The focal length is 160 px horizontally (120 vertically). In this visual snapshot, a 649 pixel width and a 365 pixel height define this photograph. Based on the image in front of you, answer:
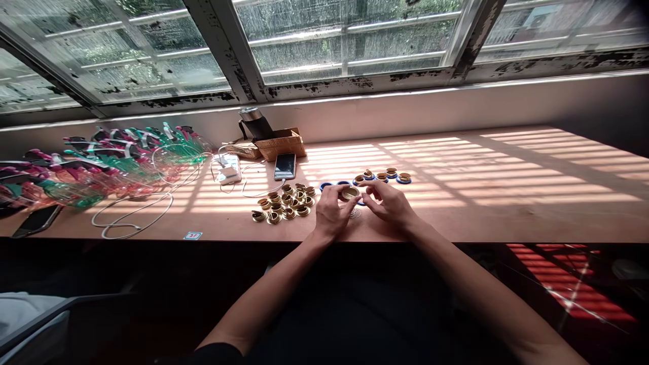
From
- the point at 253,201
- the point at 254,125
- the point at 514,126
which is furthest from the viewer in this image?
the point at 514,126

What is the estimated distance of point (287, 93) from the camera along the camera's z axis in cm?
66.0

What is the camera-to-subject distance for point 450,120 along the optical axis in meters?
0.66

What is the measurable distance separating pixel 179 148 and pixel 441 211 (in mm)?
1066

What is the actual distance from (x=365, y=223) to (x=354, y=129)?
1.788 ft

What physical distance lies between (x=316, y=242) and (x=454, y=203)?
37.1 centimetres

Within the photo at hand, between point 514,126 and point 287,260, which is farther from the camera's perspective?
point 514,126

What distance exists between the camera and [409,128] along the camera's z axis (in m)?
0.69

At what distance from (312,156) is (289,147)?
10.6cm

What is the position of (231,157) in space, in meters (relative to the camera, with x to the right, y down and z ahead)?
(-0.409, -0.148, 0.706)

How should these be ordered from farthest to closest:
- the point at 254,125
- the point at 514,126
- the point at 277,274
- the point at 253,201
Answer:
1. the point at 514,126
2. the point at 254,125
3. the point at 253,201
4. the point at 277,274

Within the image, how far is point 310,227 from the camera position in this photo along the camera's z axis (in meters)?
0.41

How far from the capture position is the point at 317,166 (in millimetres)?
624

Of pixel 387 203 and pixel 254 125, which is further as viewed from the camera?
pixel 254 125

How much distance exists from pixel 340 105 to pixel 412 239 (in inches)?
25.41

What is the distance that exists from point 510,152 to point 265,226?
849 mm

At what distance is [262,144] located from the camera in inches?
23.83

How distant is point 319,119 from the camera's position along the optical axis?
0.68 meters

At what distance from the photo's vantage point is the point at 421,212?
0.40 metres

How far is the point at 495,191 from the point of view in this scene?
0.42 metres

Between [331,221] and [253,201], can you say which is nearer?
[331,221]

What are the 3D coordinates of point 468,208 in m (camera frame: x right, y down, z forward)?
(0.354, 0.083, 0.389)

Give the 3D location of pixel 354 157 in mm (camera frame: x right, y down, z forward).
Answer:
(123, -137, 639)
